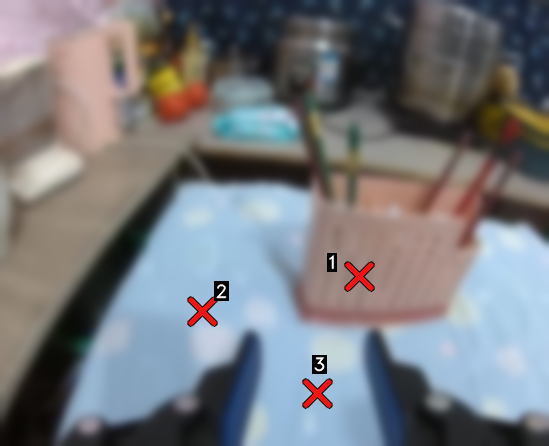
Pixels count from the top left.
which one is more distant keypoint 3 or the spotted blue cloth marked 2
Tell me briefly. The spotted blue cloth marked 2, it's more distant.
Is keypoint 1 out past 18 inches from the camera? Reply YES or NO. NO
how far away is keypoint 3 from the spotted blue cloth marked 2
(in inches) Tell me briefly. ~5.9 inches
